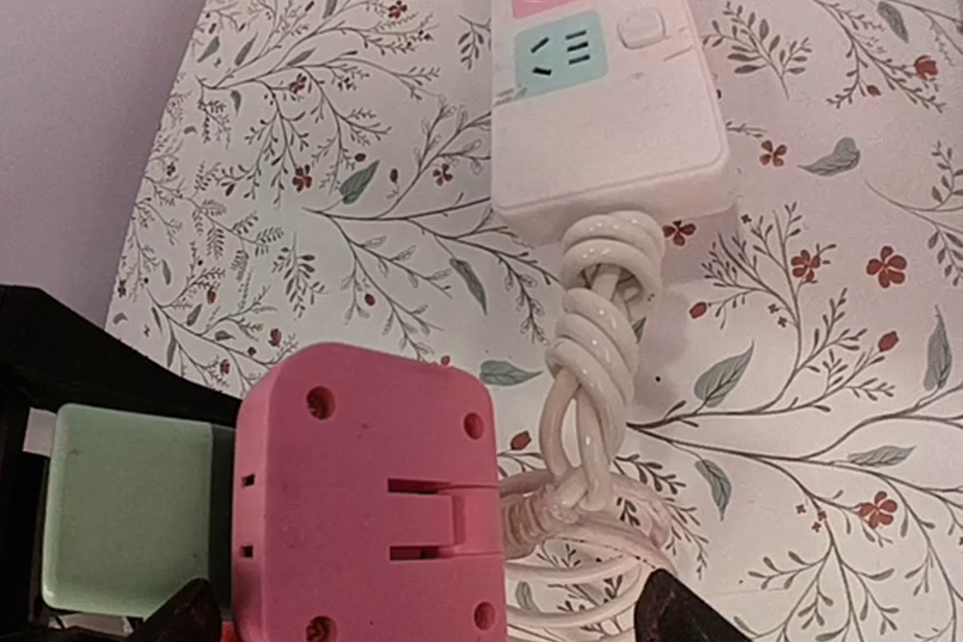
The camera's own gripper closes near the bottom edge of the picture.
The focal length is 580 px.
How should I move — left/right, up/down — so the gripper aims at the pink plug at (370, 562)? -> left: 1.0 cm / up: 0.8 cm
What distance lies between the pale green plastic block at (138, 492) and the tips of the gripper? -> approximately 5.8 cm
